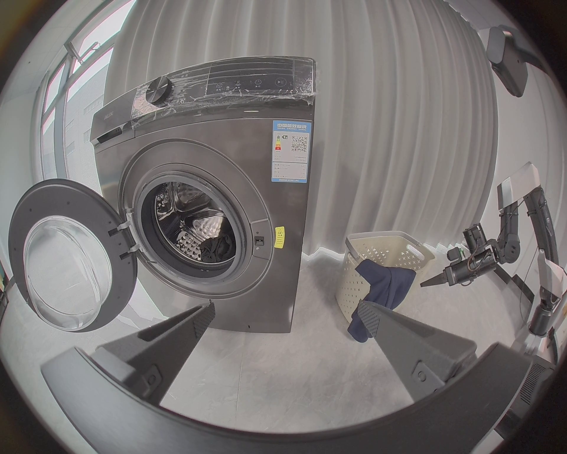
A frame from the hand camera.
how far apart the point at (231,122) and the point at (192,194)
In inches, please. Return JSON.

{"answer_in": 19.0}

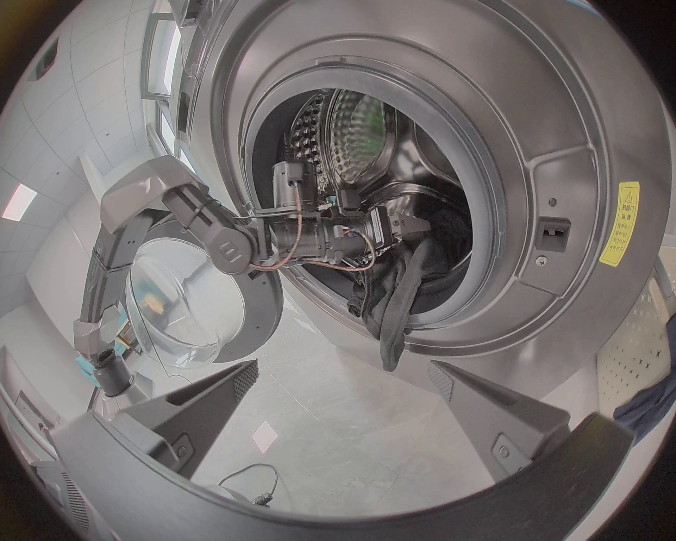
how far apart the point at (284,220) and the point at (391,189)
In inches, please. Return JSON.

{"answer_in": 13.2}

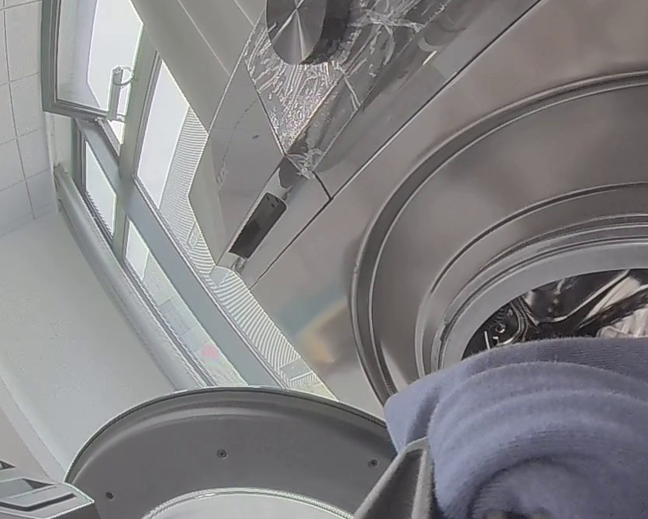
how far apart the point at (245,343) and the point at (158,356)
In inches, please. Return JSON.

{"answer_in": 54.4}

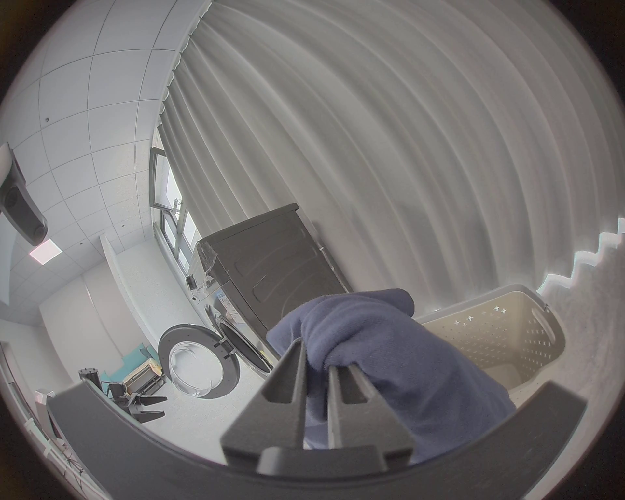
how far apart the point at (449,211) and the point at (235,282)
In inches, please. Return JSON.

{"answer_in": 29.2}

